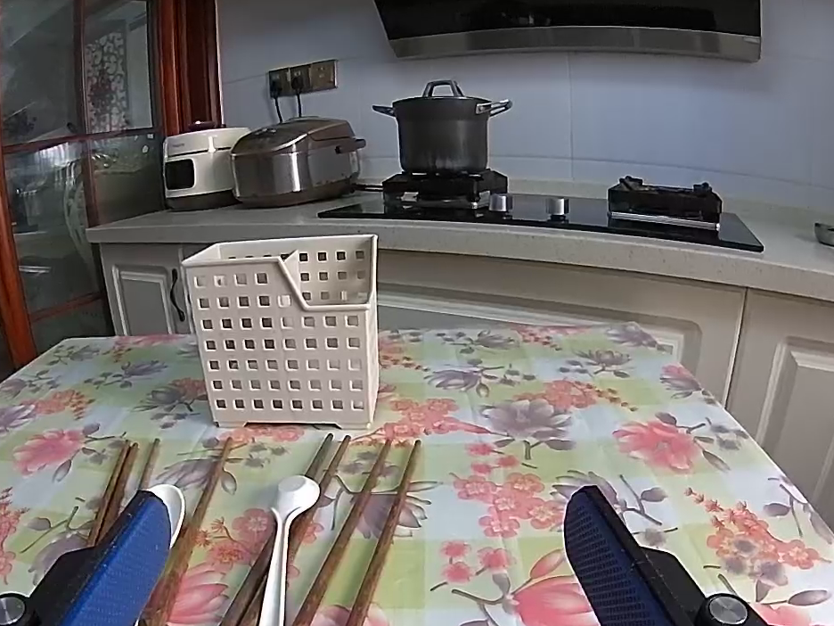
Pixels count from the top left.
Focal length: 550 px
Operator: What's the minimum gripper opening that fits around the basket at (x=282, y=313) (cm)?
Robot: about 14.9 cm
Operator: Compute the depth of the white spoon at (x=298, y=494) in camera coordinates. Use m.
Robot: about 0.337 m
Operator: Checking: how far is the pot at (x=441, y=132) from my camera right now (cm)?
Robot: about 102.5 cm
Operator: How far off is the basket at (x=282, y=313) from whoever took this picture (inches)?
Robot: about 16.7 in
